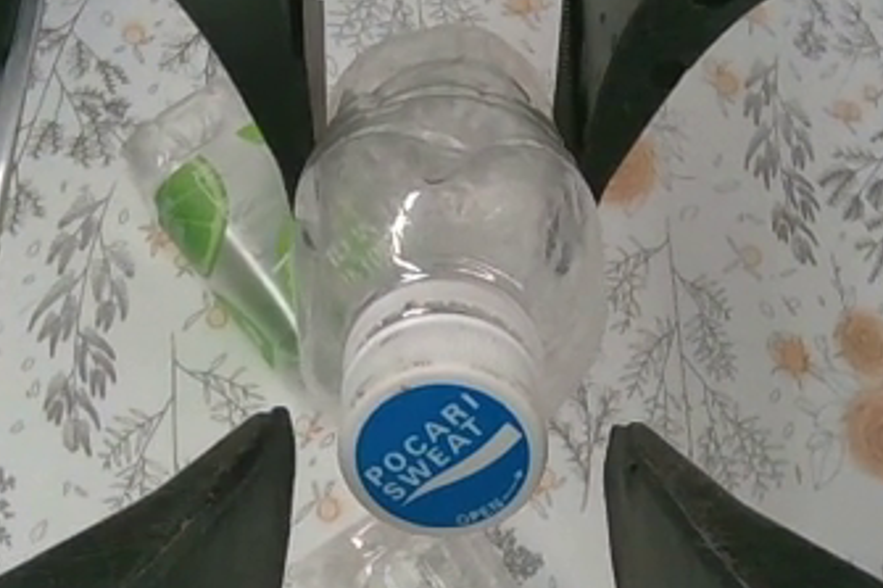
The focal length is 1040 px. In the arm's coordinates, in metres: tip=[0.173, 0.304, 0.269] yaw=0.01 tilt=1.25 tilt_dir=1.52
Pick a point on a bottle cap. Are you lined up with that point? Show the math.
Bottle cap: pixel (444, 433)
Going straight down, the gripper lands at: (446, 445)
Error right in the image: about -0.001 m
Error up in the image: about 0.001 m
Image right, in the arm's axes = (cos(yaw), sin(yaw)) = (cos(0.01), sin(0.01)) = (1.000, 0.010)
Image up, in the arm's axes = (-sin(yaw), cos(yaw)) = (-0.010, 1.000)
Move = error right * image right + error up * image up = -0.001 * (1.000, 0.010) + 0.001 * (-0.010, 1.000) = (-0.001, 0.001) m
New position = tip + move = (0.173, 0.304) + (-0.001, 0.001) = (0.172, 0.305) m
Length of the move = sqrt((-0.001)^2 + 0.001^2) = 0.001 m
Lined up (within 0.02 m)? 0.001 < 0.02, so yes
